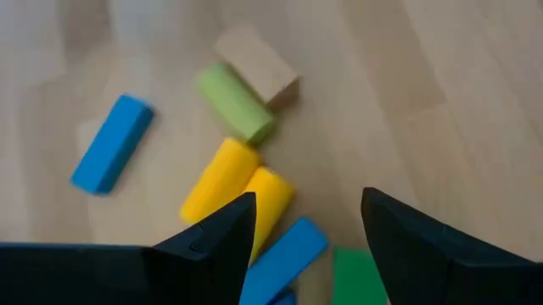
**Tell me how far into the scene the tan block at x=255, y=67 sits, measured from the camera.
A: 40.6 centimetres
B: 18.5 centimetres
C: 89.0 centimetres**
B

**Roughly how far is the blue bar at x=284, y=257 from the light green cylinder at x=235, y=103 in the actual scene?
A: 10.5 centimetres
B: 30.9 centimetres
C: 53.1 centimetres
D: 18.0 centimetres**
A

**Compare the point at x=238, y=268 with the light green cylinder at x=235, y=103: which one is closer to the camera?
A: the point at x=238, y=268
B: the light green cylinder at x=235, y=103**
A

